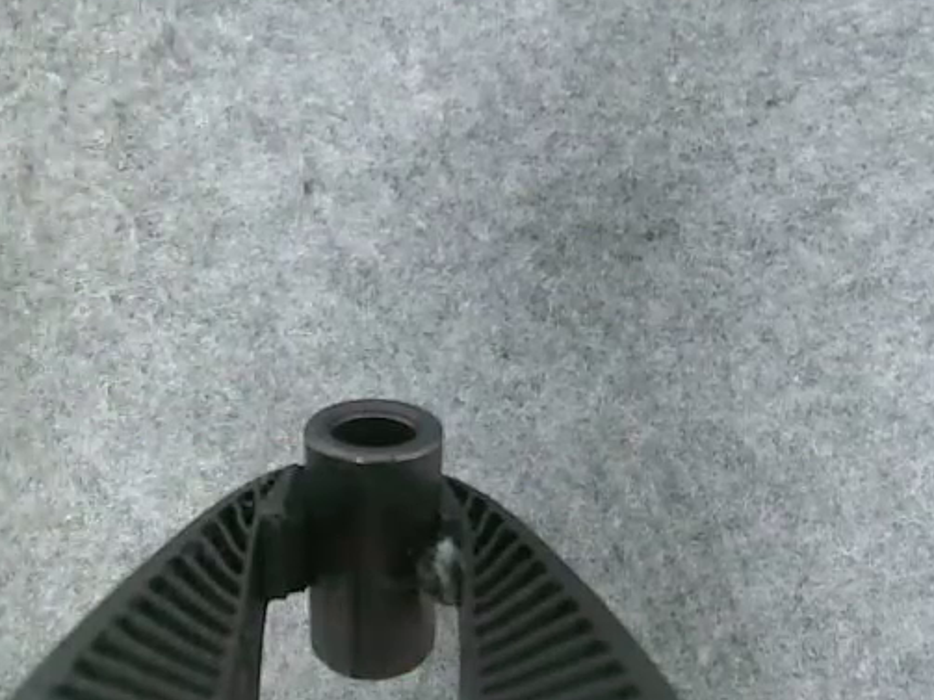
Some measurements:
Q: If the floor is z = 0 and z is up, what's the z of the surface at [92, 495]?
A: Approx. 0.0 cm.
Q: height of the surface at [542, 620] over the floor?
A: Approx. 15.4 cm.
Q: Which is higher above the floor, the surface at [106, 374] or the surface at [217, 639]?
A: The surface at [217, 639].
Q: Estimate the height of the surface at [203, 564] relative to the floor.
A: Approx. 14.9 cm.
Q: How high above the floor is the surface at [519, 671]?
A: Approx. 16.1 cm.
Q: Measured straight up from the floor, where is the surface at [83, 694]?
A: Approx. 17.3 cm.
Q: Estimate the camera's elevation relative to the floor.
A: Approx. 25.7 cm.
